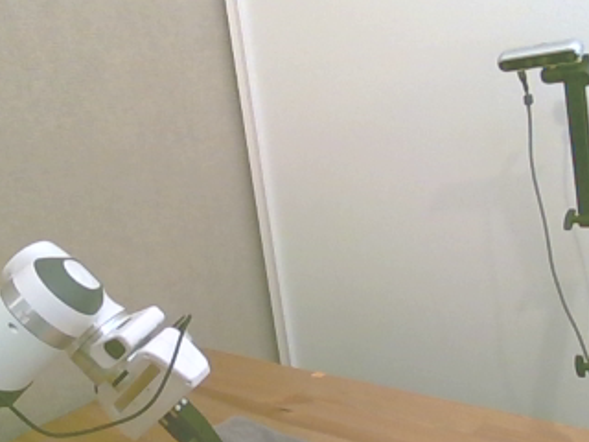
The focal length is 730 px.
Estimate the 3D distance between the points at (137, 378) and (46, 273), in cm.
17.8
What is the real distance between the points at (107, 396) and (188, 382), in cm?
16.2
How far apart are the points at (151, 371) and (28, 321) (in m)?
0.15
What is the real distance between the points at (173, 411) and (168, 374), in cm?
6.8
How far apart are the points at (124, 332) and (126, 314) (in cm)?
6.2
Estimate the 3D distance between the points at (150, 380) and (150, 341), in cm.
5.8
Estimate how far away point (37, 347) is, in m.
0.76
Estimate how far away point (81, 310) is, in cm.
76.8
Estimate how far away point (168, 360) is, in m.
0.81
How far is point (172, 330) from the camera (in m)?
0.83
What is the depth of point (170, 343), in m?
0.82
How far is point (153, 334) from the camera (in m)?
0.83
